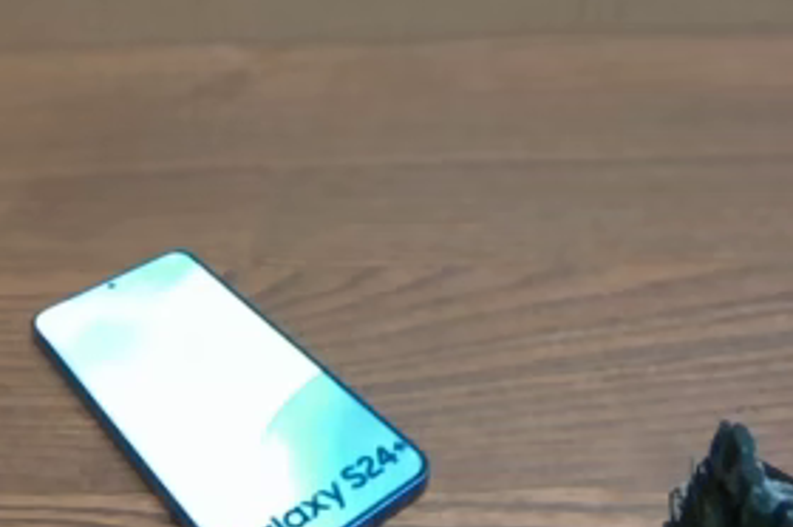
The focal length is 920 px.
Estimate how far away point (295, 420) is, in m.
0.32
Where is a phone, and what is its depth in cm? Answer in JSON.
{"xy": [276, 463], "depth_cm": 30.0}
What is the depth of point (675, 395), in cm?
32.7
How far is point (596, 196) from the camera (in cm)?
43.9
